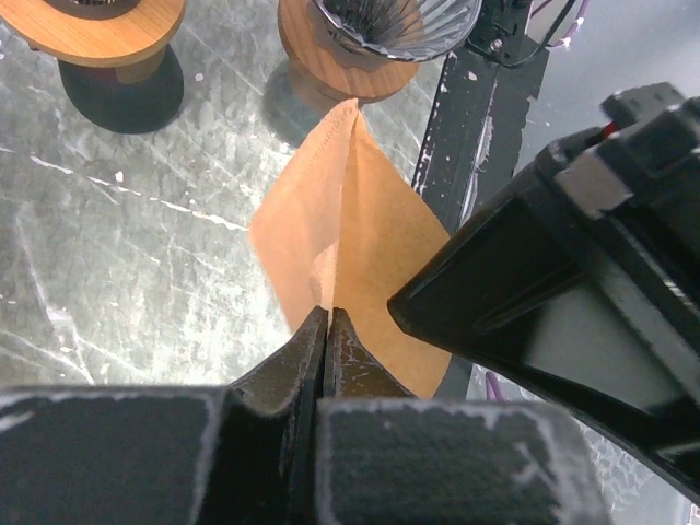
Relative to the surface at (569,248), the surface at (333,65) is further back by 0.185m.
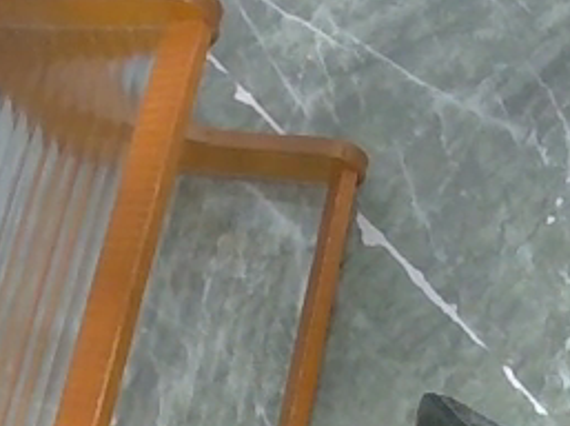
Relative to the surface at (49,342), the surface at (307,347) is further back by 0.103m.
